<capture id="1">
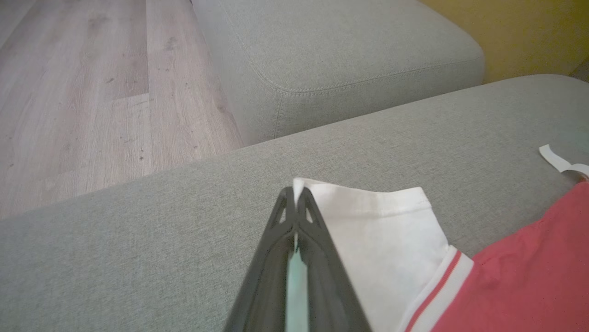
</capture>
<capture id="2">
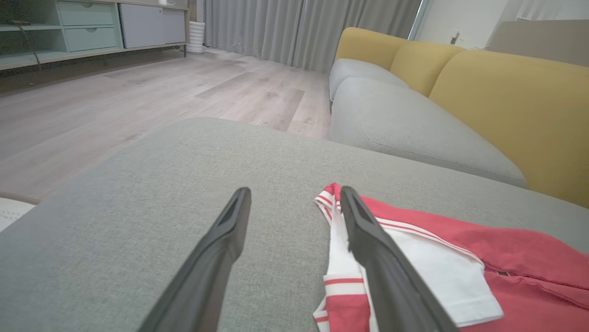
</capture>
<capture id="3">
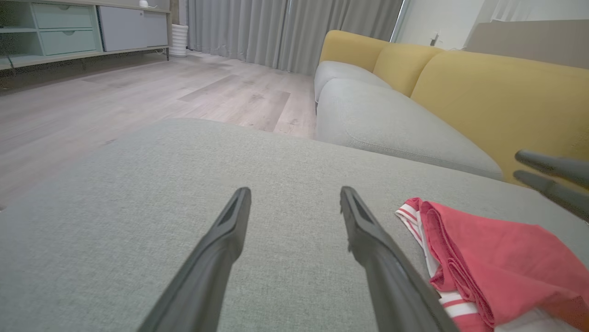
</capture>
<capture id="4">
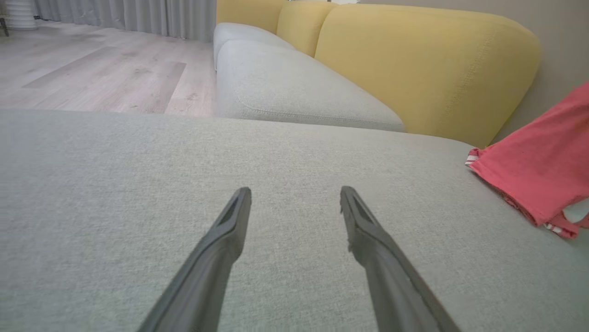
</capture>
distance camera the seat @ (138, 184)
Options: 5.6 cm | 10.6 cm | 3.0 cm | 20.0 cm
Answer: 20.0 cm
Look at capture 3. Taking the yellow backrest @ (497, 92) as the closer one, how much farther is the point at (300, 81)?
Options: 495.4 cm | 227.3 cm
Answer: 227.3 cm
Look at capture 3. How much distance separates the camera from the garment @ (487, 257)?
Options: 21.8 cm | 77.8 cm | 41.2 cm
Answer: 21.8 cm
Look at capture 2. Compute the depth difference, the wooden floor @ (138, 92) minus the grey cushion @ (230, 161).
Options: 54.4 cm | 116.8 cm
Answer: 116.8 cm
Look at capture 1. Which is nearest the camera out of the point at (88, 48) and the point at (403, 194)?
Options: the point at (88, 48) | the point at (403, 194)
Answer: the point at (403, 194)
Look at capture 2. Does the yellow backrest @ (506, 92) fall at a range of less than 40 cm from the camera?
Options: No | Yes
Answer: No
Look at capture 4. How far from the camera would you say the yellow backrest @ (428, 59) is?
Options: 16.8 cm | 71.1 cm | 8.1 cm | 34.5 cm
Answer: 71.1 cm
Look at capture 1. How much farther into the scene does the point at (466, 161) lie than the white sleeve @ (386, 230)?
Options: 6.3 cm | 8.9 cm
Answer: 6.3 cm
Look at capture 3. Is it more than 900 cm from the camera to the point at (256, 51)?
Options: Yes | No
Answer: No
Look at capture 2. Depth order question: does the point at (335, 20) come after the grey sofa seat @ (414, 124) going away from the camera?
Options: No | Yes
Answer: Yes
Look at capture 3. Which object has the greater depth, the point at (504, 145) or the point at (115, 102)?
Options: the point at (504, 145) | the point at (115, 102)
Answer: the point at (115, 102)
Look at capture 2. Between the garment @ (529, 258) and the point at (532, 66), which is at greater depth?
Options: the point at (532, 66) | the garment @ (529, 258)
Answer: the point at (532, 66)
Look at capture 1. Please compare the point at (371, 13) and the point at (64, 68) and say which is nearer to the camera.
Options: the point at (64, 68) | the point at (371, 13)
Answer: the point at (371, 13)
